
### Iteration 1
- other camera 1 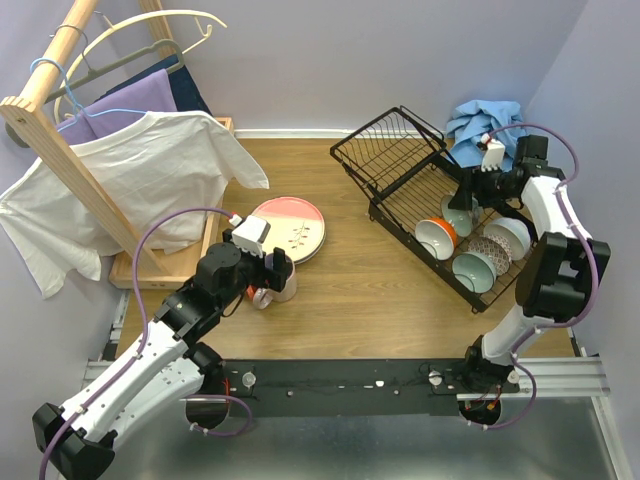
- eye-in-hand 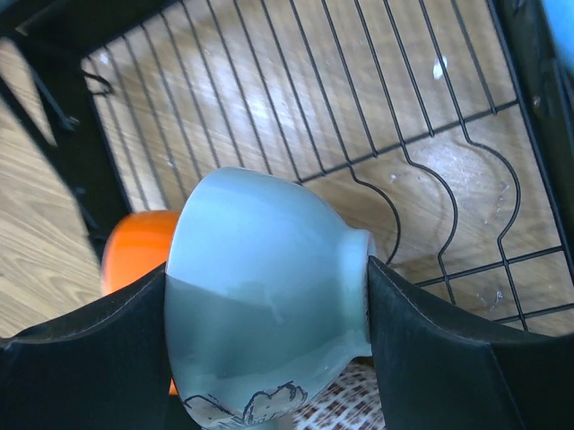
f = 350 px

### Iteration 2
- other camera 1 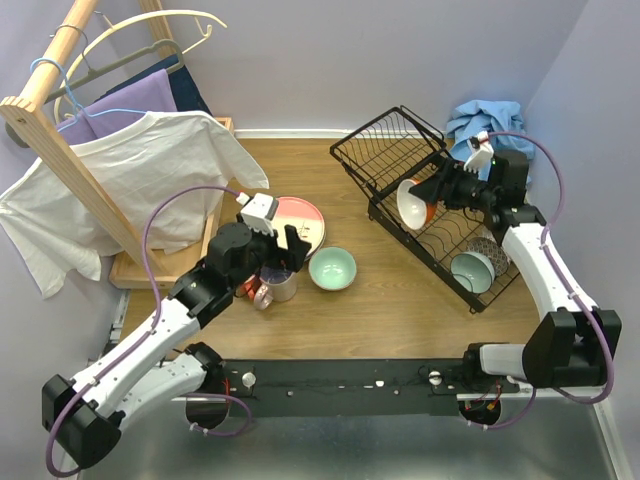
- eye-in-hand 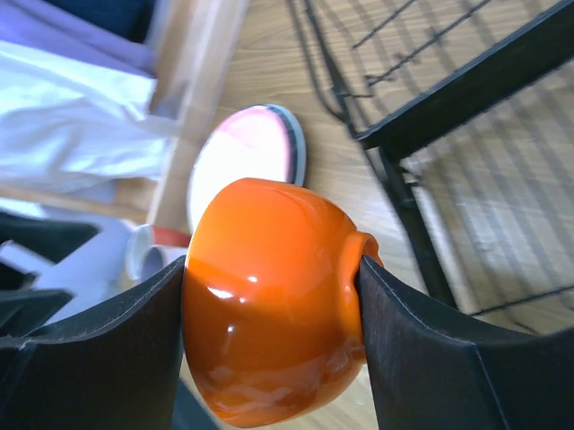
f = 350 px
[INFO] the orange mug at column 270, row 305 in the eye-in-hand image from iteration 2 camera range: 11.7 centimeters
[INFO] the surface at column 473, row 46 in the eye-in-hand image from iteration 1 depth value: 21.8 centimeters
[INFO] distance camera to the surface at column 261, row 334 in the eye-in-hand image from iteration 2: 11.6 centimeters
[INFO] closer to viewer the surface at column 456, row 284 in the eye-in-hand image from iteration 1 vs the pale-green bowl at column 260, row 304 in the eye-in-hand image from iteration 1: The pale-green bowl at column 260, row 304 in the eye-in-hand image from iteration 1
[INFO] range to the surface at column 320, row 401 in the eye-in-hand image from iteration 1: 19.0 centimeters
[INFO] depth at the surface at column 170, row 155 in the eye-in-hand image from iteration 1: 29.1 centimeters
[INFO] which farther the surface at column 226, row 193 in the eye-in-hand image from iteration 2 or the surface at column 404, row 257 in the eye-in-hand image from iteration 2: The surface at column 404, row 257 in the eye-in-hand image from iteration 2
